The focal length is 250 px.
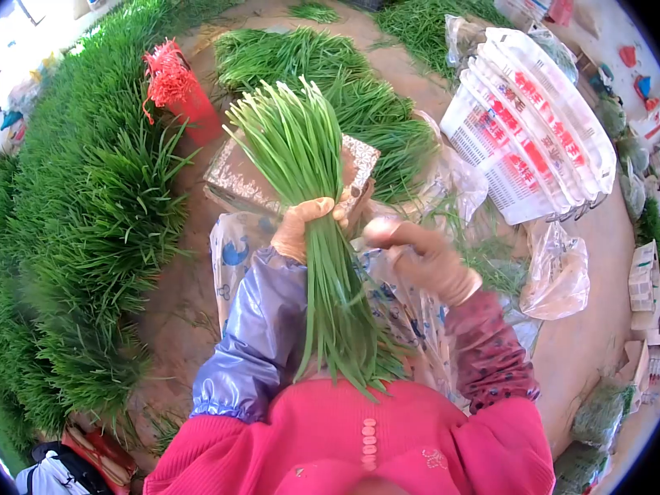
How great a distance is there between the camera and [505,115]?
2.111 ft

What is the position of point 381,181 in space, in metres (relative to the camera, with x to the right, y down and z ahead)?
(0.205, -0.256, 0.954)

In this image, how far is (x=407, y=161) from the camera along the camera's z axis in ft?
3.09

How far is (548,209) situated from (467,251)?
41.0 centimetres

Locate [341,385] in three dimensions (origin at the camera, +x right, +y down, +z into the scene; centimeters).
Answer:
(1.6, 16.6, 27.2)

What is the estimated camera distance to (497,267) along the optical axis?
88.9 centimetres

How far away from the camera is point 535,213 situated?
0.78 meters

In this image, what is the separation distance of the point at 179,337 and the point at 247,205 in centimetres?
60.4

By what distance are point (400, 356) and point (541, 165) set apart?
0.87m

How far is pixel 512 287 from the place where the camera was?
0.87 m

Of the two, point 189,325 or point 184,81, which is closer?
point 184,81

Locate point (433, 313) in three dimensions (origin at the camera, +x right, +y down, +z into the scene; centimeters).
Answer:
(20.5, 13.0, 45.5)

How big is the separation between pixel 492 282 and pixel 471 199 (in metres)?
0.36

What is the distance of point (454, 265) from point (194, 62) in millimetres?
1676

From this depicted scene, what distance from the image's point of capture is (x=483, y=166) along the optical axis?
91.3 centimetres

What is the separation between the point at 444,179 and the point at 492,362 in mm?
821

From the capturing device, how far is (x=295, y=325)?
13.89 inches

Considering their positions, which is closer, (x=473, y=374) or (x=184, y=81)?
(x=473, y=374)

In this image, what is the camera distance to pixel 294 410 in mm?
226

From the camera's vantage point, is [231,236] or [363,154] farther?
[363,154]

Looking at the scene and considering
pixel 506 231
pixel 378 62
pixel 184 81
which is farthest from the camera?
pixel 378 62

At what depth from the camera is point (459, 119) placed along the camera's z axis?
34.34 inches

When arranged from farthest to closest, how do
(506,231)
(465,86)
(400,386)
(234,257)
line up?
(506,231), (465,86), (234,257), (400,386)
